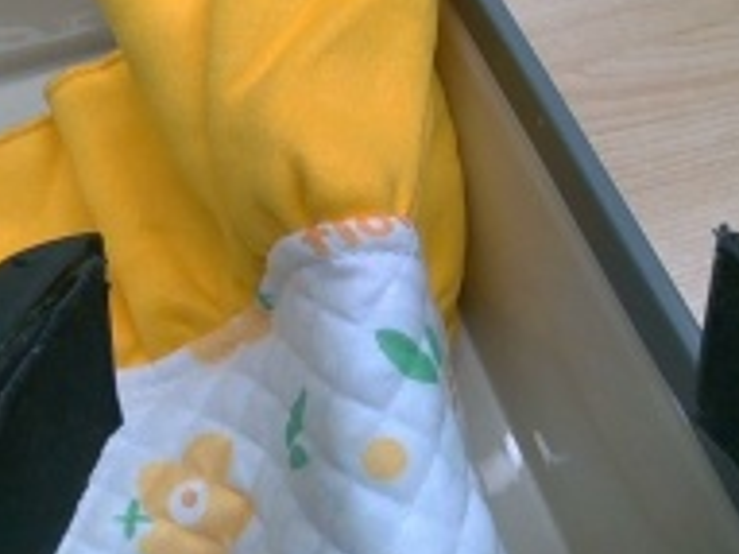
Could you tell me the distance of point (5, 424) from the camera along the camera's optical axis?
0.070 meters

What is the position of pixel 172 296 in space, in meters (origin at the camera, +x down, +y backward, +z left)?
(0.004, -0.192, 0.046)

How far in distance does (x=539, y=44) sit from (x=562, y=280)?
0.456ft

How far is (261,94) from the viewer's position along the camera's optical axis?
0.154 meters

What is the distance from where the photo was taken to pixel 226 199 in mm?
161

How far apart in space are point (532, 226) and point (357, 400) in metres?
0.061

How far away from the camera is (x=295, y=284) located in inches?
6.08

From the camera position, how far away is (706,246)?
0.838 ft

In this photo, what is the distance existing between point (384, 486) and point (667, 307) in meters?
0.057

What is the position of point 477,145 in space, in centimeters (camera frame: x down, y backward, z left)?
(-3.0, -19.2, -2.4)

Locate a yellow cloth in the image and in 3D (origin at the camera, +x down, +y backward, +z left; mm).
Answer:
(276, 63), at (-40, -157, 18)

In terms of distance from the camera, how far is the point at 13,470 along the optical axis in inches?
2.84

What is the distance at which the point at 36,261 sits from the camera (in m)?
0.089

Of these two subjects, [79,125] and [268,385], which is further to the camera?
[79,125]

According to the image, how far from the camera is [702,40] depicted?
0.291 m

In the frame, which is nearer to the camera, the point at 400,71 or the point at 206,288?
the point at 400,71

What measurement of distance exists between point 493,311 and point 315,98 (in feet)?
0.269
